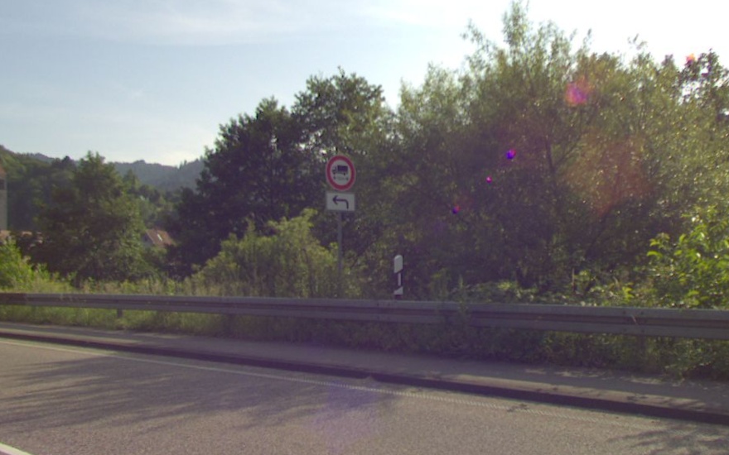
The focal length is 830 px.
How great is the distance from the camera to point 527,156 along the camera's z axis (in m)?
15.6

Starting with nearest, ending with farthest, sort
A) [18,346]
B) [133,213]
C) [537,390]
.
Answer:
[537,390] → [18,346] → [133,213]

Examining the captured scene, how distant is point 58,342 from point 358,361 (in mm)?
7443

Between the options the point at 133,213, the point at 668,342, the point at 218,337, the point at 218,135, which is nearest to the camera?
the point at 668,342

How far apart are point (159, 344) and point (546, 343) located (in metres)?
7.43

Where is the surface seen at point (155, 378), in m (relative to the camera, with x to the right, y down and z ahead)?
(-2.75, 1.94, 10.90)

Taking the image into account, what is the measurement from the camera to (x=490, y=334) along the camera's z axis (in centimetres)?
1116

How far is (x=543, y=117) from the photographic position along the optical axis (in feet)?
47.3

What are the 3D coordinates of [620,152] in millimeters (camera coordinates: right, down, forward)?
(4916, -1393, 15775)

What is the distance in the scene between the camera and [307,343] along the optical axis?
520 inches

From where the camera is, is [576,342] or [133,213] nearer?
[576,342]

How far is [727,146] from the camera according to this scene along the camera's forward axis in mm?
15712

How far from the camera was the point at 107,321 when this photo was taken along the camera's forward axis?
17.7m

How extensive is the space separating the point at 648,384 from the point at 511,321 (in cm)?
232

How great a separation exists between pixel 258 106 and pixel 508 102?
30.9m

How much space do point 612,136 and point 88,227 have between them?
3670cm

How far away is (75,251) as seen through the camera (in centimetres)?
4233

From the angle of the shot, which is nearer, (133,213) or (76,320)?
(76,320)

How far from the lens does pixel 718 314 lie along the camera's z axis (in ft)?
34.0

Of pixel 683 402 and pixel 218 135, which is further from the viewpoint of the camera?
pixel 218 135

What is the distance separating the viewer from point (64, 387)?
1030cm

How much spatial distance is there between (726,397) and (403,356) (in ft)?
15.8

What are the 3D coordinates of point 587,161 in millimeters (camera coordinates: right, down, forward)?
(4311, -1228, 15875)
